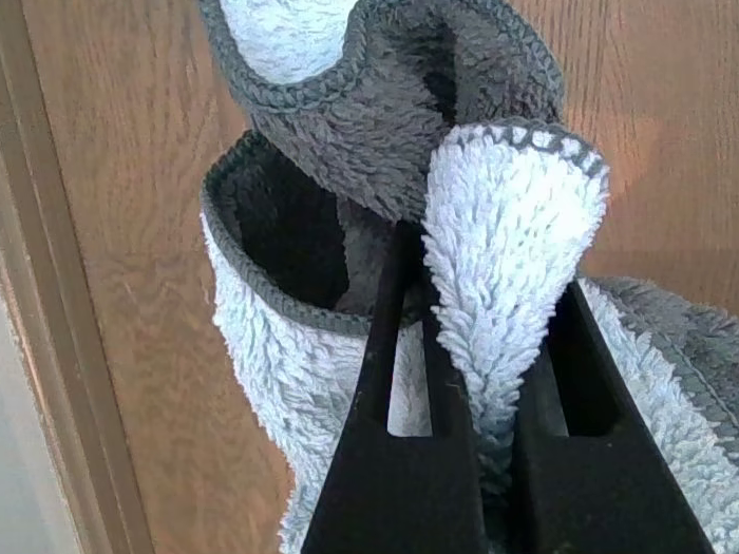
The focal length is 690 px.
(1) How far does the camera sit from pixel (126, 4), in cm? Just the number.
Solution: 43.3
(2) what depth is pixel (660, 148) at
(Unit: cm) Just the number.
Solution: 45.5
(3) Is the separation between pixel (41, 434) and the camera under 110 centimetres? True or false?
Solution: True
(4) What's the depth to pixel (715, 90), in cm? Just the number.
Solution: 43.6
(5) Range to pixel (225, 550), in cm? Just the number.
Solution: 63.9
(6) Distance from camera to pixel (195, 50): does it exceed 32 centimetres? True or false?
Solution: True
(7) Compute the depth of pixel (696, 61) in camera coordinates. (Unit: cm) Just the number.
Solution: 42.9
